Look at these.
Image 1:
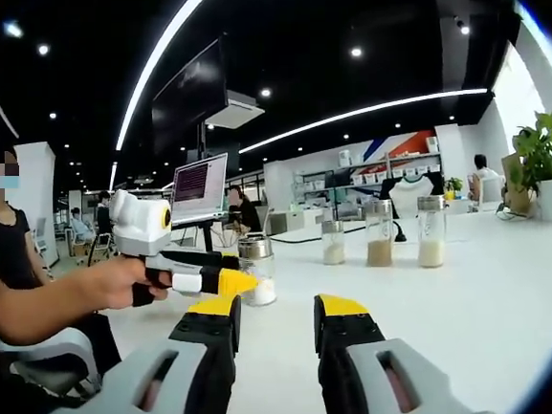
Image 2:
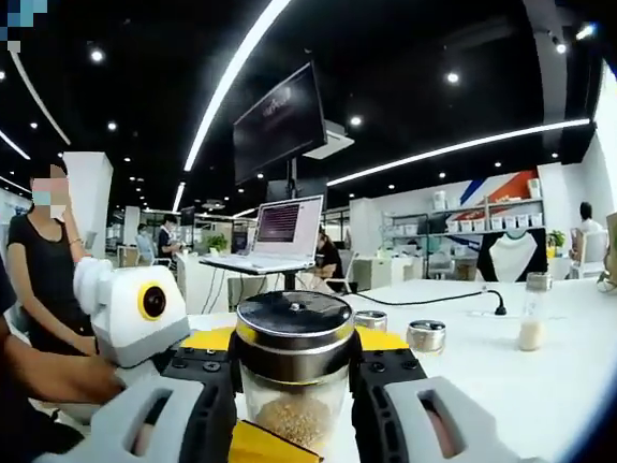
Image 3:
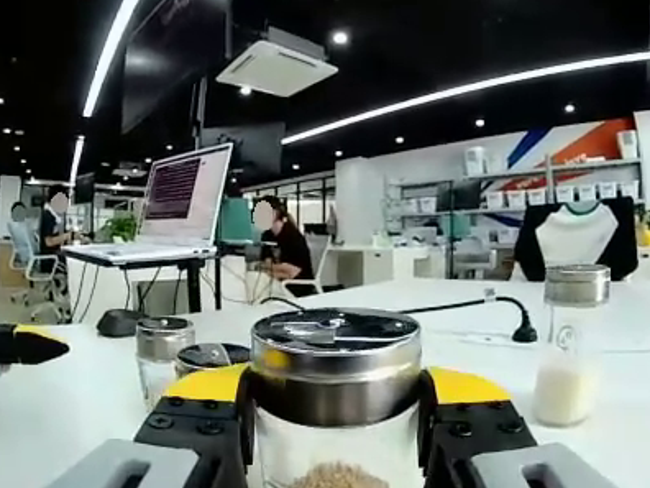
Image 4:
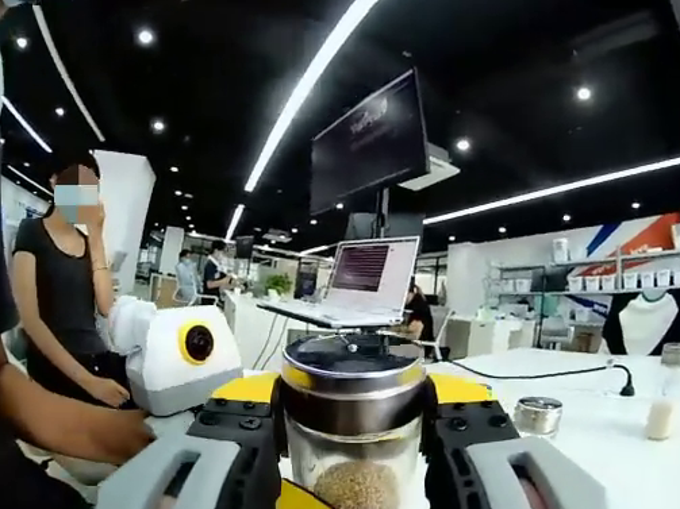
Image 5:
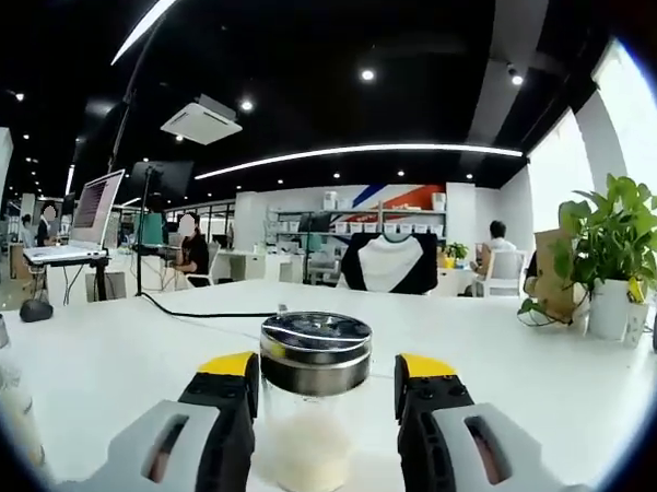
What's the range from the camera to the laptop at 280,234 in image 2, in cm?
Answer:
88 cm
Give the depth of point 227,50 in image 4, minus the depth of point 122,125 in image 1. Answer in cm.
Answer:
-39 cm
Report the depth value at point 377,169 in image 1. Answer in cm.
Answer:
468 cm
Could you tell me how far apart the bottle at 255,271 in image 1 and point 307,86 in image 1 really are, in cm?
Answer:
373 cm
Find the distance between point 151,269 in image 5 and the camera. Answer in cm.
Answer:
164 cm
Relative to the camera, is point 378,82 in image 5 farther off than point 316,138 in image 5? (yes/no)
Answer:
no
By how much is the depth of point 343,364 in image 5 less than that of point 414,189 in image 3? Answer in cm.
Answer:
568 cm
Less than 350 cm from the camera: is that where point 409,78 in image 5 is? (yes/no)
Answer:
yes
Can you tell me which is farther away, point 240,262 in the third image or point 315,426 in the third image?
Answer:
point 240,262 in the third image
